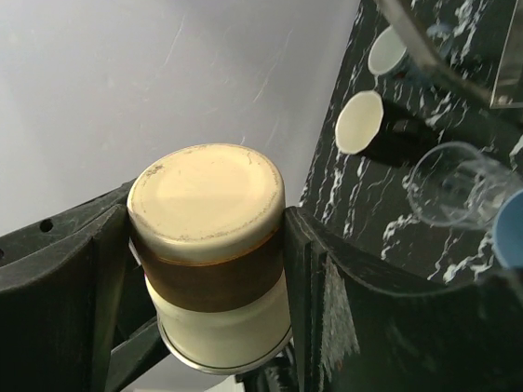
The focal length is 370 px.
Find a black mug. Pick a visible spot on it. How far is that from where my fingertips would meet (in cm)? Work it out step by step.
Where the fingertips would meet: at (210, 213), depth ≈ 14.9 cm
Black mug: at (377, 130), depth ≈ 42.8 cm
Forward = object depth − fingertip depth = 42.8 − 14.9 = 27.9 cm
Right of the fingertips ≈ 18.0 cm
Down from the fingertips ≈ -6.5 cm
Total distance = √(forward² + right² + down²) = √(27.9² + 18.0² + (-6.5)²) = 33.8 cm
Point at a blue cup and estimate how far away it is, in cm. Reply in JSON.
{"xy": [510, 229], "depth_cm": 28.9}
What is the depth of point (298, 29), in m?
0.73
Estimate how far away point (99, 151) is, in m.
0.65
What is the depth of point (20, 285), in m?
0.07
